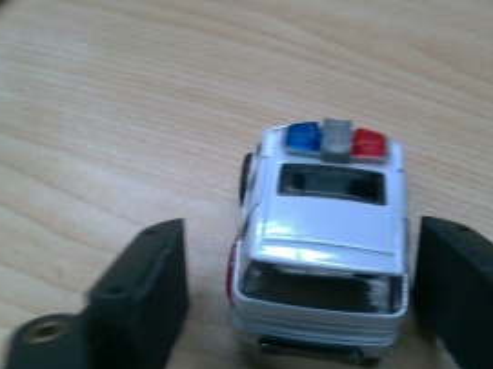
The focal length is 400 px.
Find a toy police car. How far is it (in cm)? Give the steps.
Position in the image: (322, 239)
Edge pixels: (309, 357), (340, 121)
Size in the image = √((340 - 309)² + (357 - 121)²) = 238 px
Real size ≈ 5.5 cm
Distance = focal length · real size / size in the image = 400 · 5.5 / 238 = 9.2 cm
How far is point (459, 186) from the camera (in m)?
0.124
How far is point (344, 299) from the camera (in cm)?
8.5
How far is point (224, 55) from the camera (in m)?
0.156
